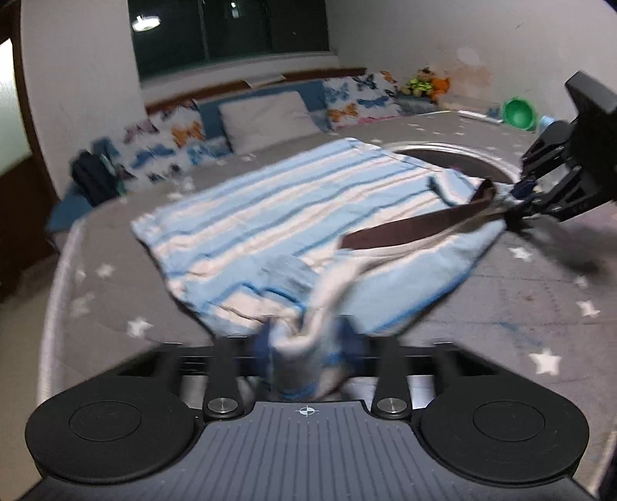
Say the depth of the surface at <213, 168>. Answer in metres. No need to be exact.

0.51 m

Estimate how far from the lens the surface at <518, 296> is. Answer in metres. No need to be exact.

0.19 m

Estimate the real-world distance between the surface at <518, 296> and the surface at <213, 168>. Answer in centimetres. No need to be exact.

52 cm

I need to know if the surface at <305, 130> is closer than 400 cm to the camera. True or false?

true

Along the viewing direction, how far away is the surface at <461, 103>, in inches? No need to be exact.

64 in

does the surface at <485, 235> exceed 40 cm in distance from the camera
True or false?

false

